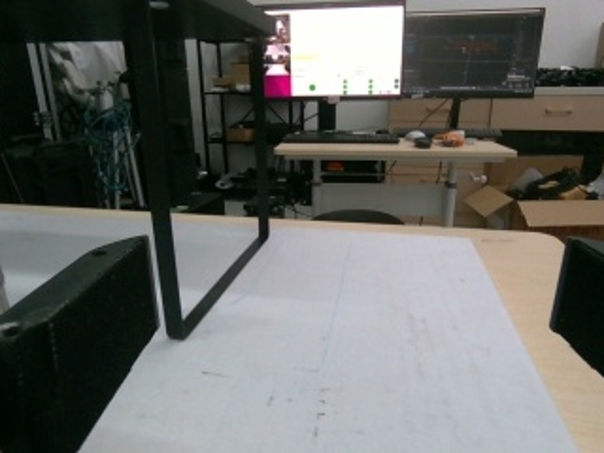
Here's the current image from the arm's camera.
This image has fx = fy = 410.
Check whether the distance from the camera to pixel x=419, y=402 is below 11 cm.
nope
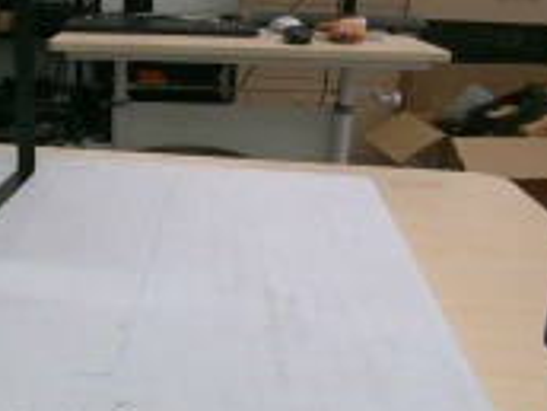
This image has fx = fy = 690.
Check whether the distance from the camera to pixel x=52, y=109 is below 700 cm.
yep
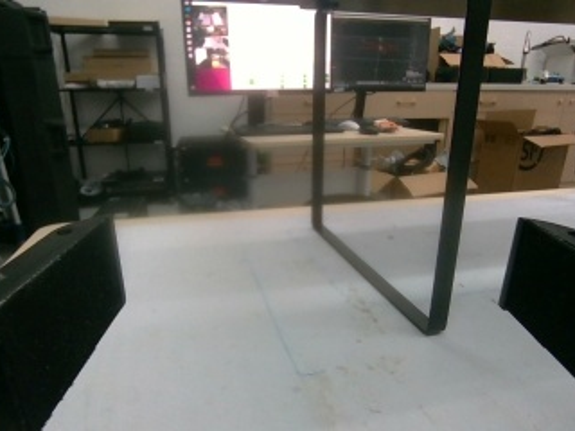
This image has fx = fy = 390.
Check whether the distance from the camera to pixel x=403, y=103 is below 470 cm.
yep
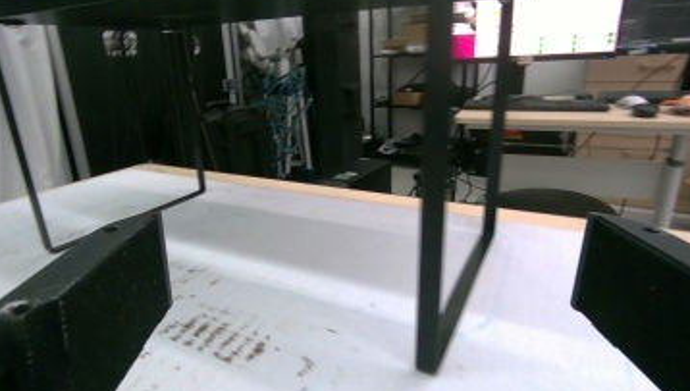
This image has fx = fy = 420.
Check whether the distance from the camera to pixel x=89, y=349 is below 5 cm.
nope
